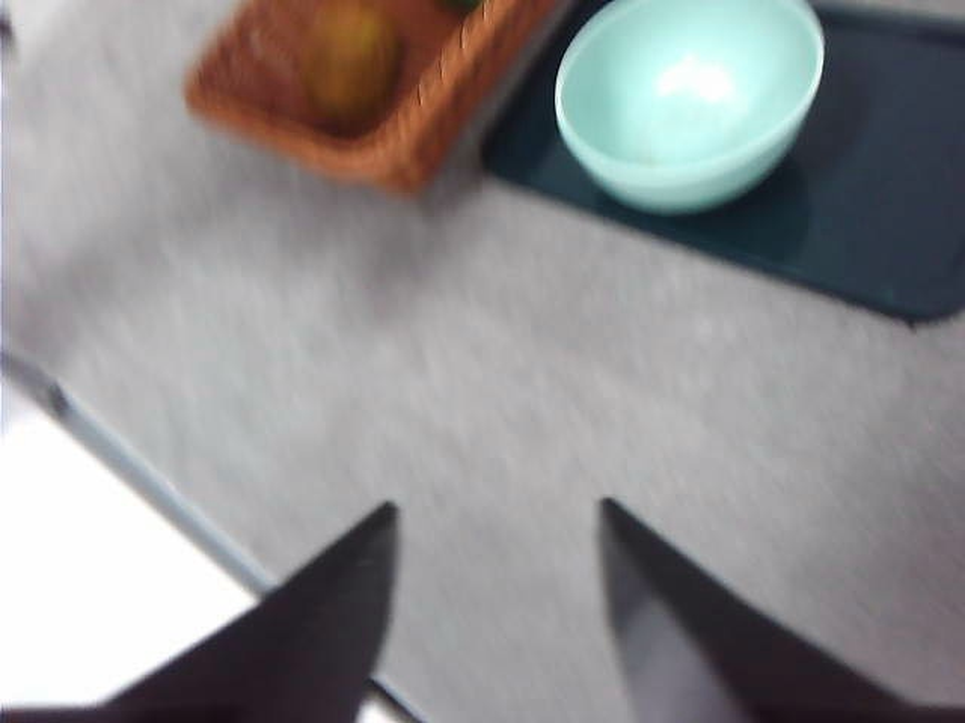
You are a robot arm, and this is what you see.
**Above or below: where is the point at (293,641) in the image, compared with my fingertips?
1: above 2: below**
2

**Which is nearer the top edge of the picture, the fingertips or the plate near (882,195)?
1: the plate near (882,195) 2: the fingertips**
1

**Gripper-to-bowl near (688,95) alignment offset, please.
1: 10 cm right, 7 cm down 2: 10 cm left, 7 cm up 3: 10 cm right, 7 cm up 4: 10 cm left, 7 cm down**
3

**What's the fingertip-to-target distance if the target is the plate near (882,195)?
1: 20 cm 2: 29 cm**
2

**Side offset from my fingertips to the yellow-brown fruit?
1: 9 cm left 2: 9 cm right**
1

